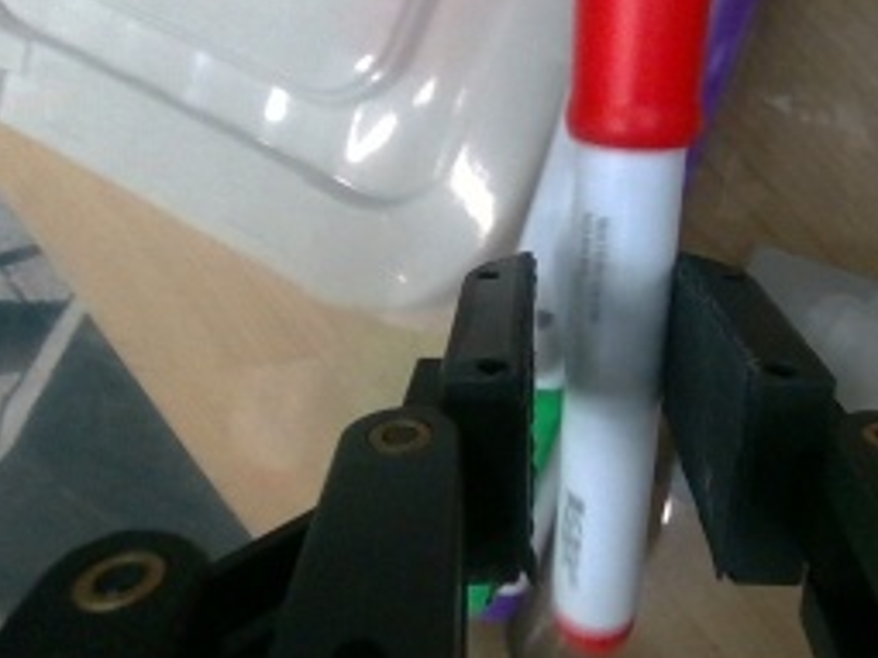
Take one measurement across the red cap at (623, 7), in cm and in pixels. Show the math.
True size ≈ 1.5 cm
Opposite edges: (579, 5), (706, 12)
Apparent size = √((706 - 579)² + (12 - 5)²) = 127 px
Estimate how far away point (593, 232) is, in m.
0.095
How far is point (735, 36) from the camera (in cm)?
12.0
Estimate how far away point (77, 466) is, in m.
0.198
